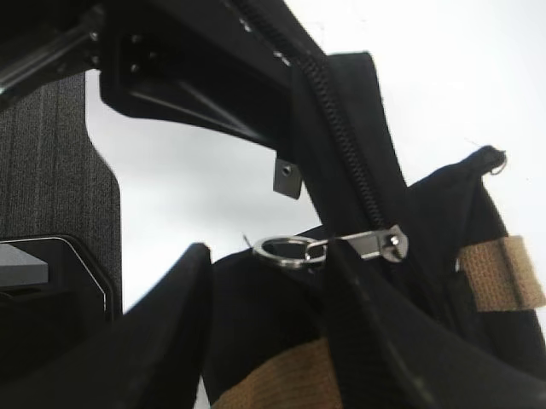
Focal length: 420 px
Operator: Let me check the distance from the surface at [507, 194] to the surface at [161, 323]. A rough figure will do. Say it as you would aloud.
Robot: Thirty-six centimetres.
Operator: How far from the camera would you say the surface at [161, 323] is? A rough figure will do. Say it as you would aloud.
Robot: Eight centimetres.
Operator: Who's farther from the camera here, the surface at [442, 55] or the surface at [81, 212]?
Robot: The surface at [81, 212].
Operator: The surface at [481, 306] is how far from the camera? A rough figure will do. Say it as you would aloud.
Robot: Thirteen centimetres.
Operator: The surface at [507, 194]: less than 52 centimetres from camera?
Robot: Yes.
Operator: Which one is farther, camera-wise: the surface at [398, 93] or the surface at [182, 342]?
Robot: The surface at [398, 93].
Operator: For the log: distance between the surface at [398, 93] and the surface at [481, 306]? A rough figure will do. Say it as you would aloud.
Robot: Twenty-eight centimetres.
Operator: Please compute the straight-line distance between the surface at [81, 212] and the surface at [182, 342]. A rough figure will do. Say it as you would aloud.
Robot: One hundred sixteen centimetres.
